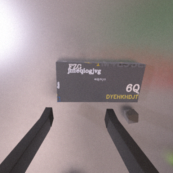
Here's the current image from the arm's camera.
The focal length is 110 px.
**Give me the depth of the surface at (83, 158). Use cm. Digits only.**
25.1

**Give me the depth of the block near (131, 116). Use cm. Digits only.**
20.3

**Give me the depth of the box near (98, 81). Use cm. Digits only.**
16.9

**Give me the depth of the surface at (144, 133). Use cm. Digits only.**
24.4

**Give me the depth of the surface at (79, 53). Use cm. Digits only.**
17.4

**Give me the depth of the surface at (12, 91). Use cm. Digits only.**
18.1

